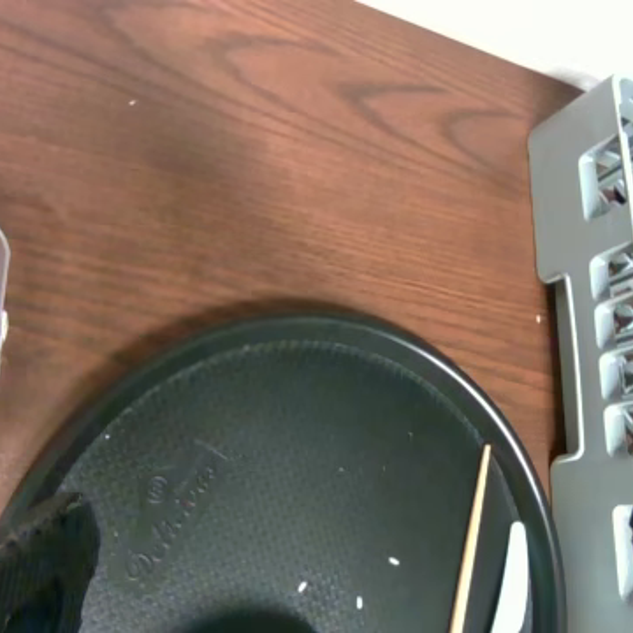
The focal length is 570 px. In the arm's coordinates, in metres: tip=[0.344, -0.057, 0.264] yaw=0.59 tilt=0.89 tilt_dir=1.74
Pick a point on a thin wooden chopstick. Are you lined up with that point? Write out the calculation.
Thin wooden chopstick: at (487, 451)
Spot straight below the gripper: (154, 512)
Error right in the image ~ 0.229 m
Error up in the image ~ 0.046 m
Image right, in the arm's axes = (cos(yaw), sin(yaw)) = (cos(0.59), sin(0.59)) = (0.831, 0.556)
Image up, in the arm's axes = (-sin(yaw), cos(yaw)) = (-0.556, 0.831)
Move = error right * image right + error up * image up = 0.229 * (0.831, 0.556) + 0.046 * (-0.556, 0.831) = (0.165, 0.166) m
New position = tip + move = (0.344, -0.057) + (0.165, 0.166) = (0.509, 0.109) m
Length of the move = sqrt(0.165**2 + 0.166**2) = 0.234 m
Lined up (within 0.02 m)? 0.234 >= 0.02, so no
